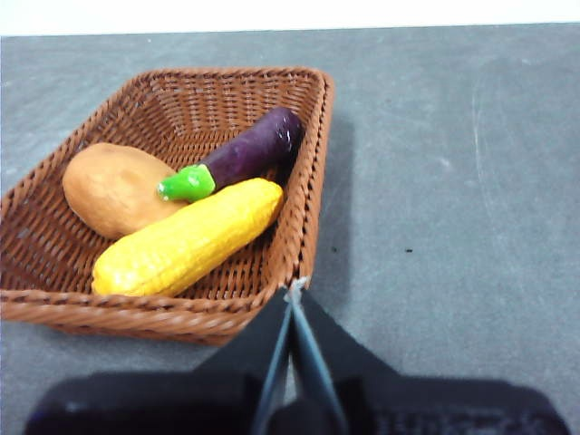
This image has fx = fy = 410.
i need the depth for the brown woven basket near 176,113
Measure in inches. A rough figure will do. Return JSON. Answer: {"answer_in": 16}
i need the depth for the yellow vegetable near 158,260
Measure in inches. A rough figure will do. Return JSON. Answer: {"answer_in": 9}
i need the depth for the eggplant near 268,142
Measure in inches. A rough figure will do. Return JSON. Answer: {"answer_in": 12}
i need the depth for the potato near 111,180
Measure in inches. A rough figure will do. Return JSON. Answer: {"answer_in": 10}
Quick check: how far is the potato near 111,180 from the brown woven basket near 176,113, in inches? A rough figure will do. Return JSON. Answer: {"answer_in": 7}
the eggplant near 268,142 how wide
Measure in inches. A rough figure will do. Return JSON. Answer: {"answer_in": 1}
